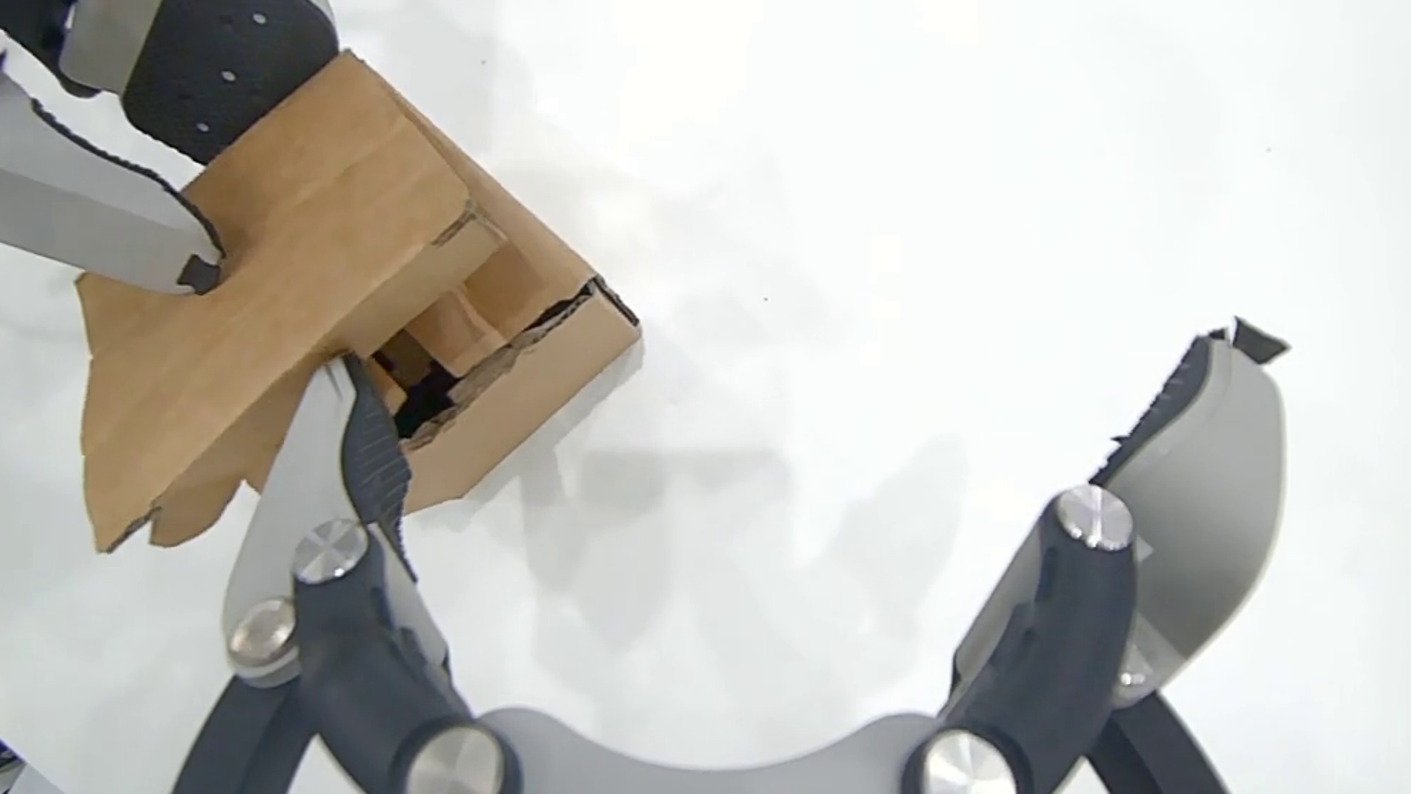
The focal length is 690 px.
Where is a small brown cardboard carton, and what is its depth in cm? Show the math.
Location: (367, 239)
Endpoints: (96, 539), (501, 186)
Span in the image = √((501 − 96)² + (539 − 186)²) = 537 px
True span ≈ 9.6 cm
Depth = focal length × true span ÷ span in the image = 690 × 9.6 ÷ 537 = 12.3 cm
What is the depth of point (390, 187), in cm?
12.8
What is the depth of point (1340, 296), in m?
0.231
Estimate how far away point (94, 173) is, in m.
0.114
